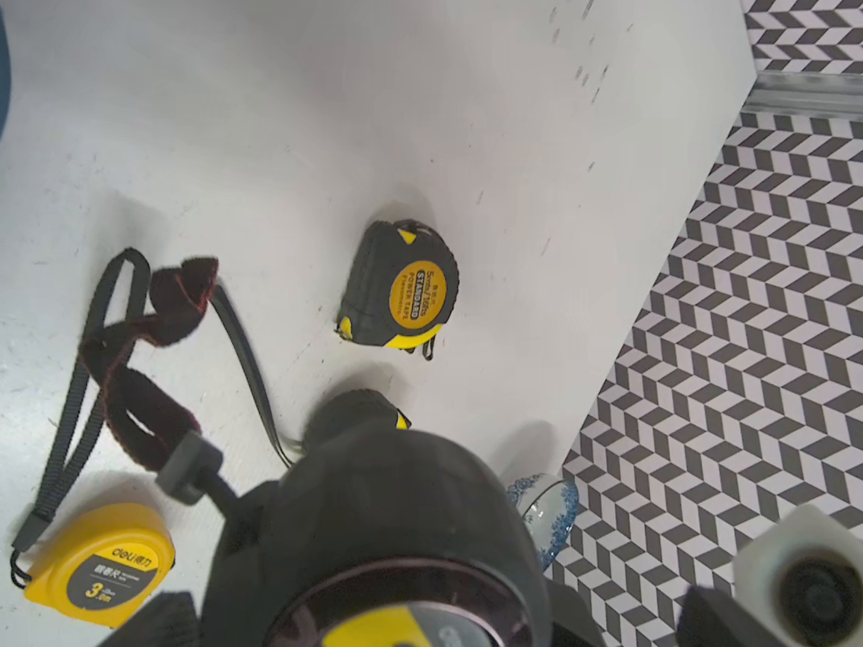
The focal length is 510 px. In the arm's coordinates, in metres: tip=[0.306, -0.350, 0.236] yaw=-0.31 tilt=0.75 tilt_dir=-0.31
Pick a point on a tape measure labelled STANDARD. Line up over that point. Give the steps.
Tape measure labelled STANDARD: at (398, 285)
Where the gripper would land: (406, 597)
Error right in the image ≈ 0.161 m
Error up in the image ≈ -0.049 m, after correcting for the viewing angle (in raw pixels, the point is above the landing spot)
Image right, in the arm's axes = (cos(yaw), sin(yaw)) = (cos(-0.31), sin(-0.31)) = (0.952, -0.305)
Image up, in the arm's axes = (-sin(yaw), cos(yaw)) = (0.305, 0.952)
Move = error right × image right + error up × image up = 0.161 × (0.952, -0.305) + (-0.049) × (0.305, 0.952) = (0.138, -0.096) m
Goal = tip + move = (0.306, -0.350) + (0.138, -0.096) = (0.444, -0.446) m
Distance to move = √(0.138² + (-0.096)²) = 0.168 m
Already lined up (within 0.02 m)? 0.168 ≥ 0.02, so no
